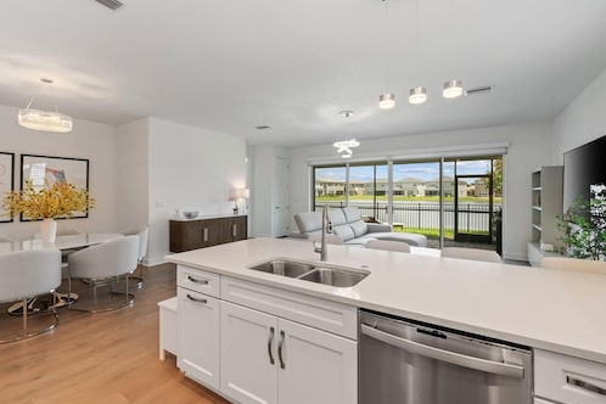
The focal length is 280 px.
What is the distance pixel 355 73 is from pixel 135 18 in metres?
2.14

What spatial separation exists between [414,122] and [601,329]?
16.2ft

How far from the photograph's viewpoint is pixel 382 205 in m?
7.48

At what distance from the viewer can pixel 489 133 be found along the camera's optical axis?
595 cm

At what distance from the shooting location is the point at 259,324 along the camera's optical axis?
1.58m

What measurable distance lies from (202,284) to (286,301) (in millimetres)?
664

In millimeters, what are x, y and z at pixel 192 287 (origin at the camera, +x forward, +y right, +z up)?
(1890, -738, -566)

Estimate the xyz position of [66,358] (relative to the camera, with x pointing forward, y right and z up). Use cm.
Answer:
(229, -193, -126)

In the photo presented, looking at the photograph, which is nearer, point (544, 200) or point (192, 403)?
point (192, 403)

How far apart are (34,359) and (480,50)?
466 cm

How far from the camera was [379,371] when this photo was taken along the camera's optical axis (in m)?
1.28

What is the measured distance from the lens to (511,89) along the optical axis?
3698mm

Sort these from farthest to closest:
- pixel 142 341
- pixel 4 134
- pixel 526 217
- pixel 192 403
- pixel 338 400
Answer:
pixel 526 217 → pixel 4 134 → pixel 142 341 → pixel 192 403 → pixel 338 400

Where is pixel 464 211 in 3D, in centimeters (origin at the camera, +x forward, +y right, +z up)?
(719, 396, -20)

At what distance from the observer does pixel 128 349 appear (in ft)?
8.01

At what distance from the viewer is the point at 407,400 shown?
1225 millimetres

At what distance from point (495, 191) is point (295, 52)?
5.90 m

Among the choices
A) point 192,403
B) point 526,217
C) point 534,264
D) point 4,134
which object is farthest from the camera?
point 526,217

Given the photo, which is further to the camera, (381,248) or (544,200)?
(544,200)

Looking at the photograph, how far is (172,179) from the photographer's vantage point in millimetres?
5370

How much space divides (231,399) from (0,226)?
191 inches

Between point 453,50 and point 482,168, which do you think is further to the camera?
point 482,168

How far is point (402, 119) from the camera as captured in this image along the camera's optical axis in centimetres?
523
